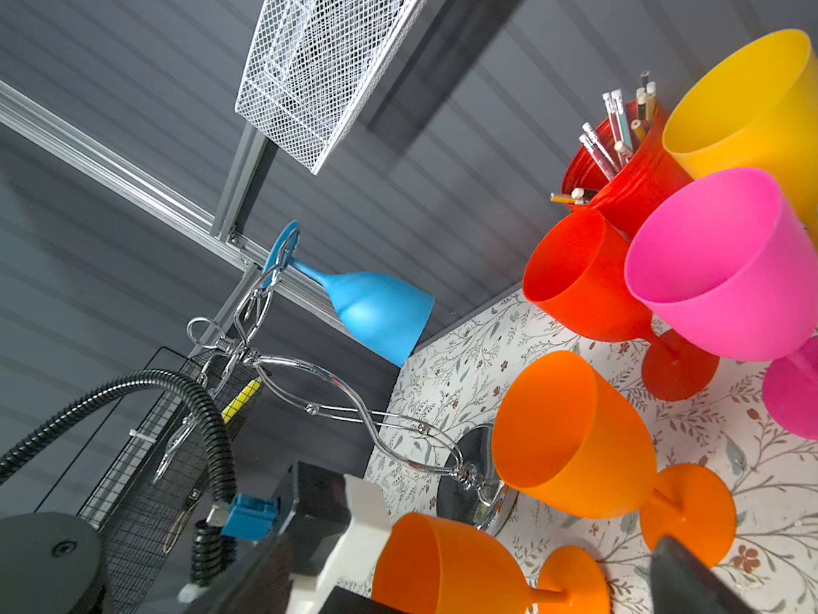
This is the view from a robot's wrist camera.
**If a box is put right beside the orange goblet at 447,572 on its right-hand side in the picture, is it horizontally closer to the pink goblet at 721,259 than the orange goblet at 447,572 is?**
Yes

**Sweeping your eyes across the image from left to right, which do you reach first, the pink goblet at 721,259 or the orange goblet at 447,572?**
The orange goblet

